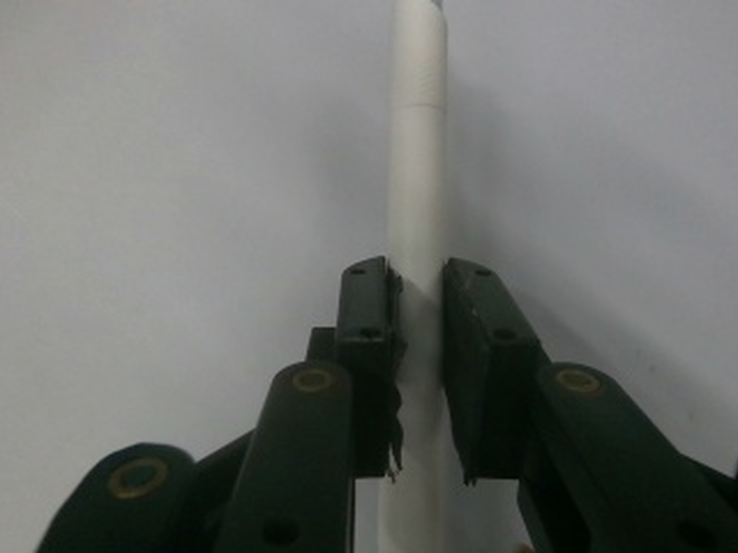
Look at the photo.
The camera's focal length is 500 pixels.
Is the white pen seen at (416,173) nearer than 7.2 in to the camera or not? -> Yep.
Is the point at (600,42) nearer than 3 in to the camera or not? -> Nope.
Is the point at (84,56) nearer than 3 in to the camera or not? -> Nope.
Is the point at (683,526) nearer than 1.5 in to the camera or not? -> Nope.
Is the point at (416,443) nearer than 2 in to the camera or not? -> Nope.
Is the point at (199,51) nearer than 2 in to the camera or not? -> Nope.
